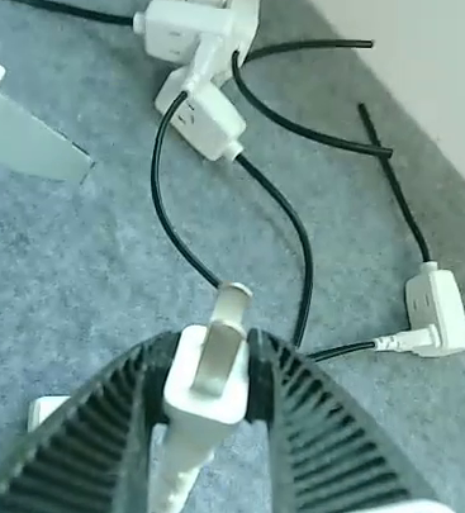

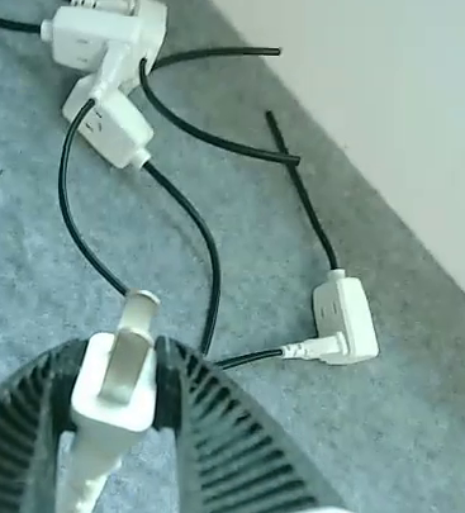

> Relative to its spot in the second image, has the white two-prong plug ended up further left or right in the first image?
right
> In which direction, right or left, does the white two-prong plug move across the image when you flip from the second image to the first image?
right
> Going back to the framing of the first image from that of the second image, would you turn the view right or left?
left
